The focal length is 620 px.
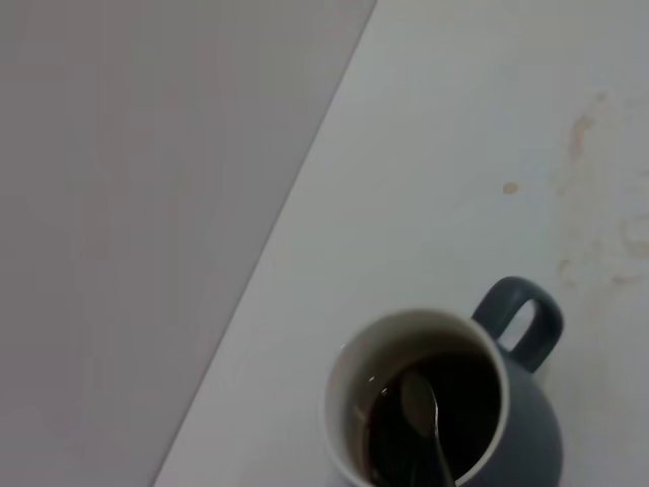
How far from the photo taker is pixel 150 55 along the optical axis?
0.349 m

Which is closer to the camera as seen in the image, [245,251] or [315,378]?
[315,378]

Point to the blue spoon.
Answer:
(421, 420)

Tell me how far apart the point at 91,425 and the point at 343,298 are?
0.164 metres

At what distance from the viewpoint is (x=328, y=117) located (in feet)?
1.647

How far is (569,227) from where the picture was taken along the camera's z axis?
13.66 inches

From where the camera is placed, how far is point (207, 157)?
396 mm

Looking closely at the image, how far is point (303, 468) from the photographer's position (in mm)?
348

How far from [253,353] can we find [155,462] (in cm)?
8.9

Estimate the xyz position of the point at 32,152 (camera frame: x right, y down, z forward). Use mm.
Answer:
(-135, -45, 297)

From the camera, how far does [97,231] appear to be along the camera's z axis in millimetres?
333

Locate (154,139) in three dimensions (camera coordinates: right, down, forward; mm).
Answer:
(-94, -62, 358)

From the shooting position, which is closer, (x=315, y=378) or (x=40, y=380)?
(x=40, y=380)

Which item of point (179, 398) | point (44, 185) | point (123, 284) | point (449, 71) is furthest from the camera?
point (449, 71)

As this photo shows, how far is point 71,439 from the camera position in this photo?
0.335 m

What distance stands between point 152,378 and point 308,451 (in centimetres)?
10.6

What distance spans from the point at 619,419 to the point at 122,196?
10.79 inches

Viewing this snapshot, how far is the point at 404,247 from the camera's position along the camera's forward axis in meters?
0.395
